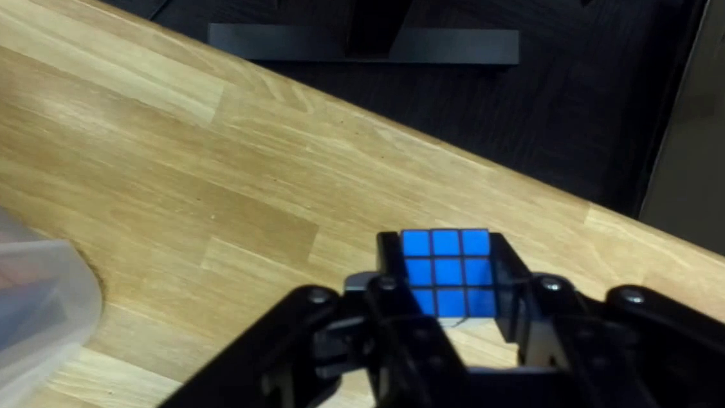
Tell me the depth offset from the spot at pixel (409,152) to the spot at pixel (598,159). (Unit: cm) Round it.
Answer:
77 centimeters
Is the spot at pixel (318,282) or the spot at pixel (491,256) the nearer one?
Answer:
the spot at pixel (491,256)
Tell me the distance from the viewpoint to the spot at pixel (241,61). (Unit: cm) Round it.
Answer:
26 centimeters
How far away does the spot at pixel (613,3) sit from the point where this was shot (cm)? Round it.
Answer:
103 centimeters
